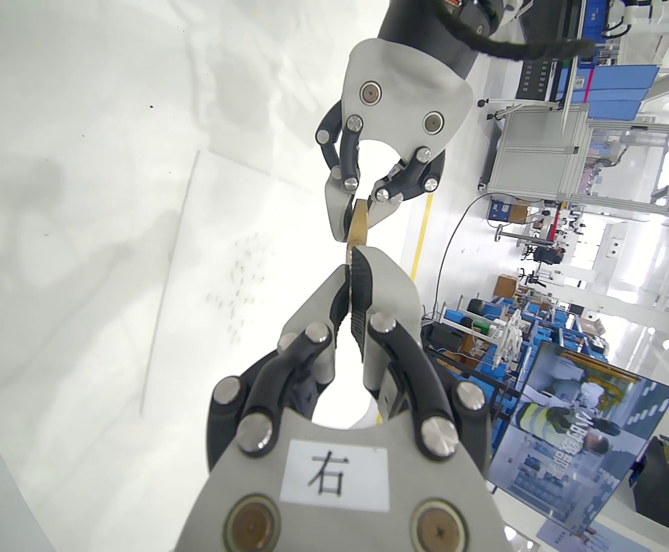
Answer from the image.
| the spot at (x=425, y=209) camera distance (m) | 2.2 |
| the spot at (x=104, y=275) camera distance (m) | 0.2 |
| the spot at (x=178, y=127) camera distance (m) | 0.2 |
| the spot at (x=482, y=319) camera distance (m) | 3.5 |
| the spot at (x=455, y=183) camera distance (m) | 2.5 |
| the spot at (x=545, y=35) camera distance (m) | 2.1 |
